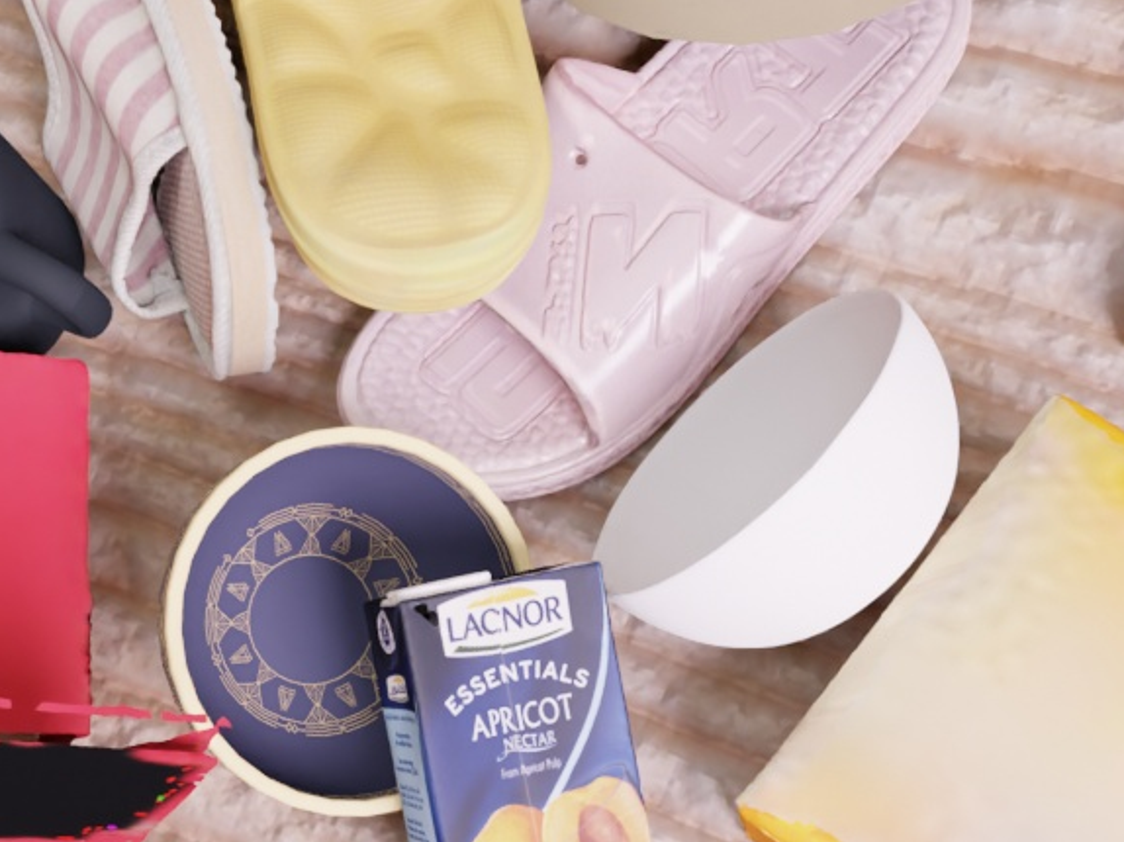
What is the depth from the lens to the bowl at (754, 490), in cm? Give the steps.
Edges: (630, 614), (922, 322)
True span parallel to the image plane: about 11.7 cm
Apparent span = sqrt((922 - 630)^2 + (614 - 322)^2) = 413 px
Focal length: about 1800 px
Depth = focal length * true span / apparent span = 1800 * 11.7 / 413 = 51.0 cm
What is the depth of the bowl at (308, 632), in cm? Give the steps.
Edges: (418, 439), (237, 777)
True span parallel to the image plane: about 11.6 cm
Apparent span = sqrt((418 - 237)^2 + (777 - 439)^2) = 383 px
Depth = focal length * true span / apparent span = 1800 * 11.6 / 383 = 54.5 cm
